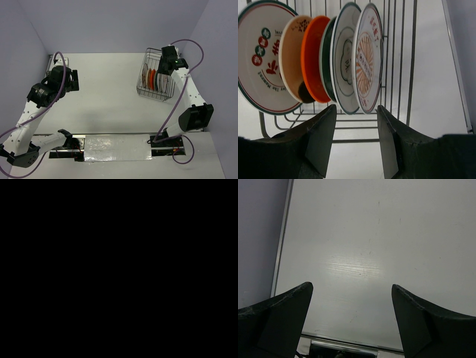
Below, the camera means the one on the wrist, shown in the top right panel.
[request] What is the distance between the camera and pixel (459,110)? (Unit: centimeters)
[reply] About 38.4cm
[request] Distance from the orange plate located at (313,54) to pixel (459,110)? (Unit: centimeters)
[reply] About 37.8cm
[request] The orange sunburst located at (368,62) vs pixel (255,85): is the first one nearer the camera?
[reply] Nope
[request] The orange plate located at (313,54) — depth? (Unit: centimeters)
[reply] About 22.5cm
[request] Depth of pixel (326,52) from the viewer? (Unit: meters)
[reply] About 0.211m
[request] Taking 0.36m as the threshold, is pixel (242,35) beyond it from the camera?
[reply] Nope
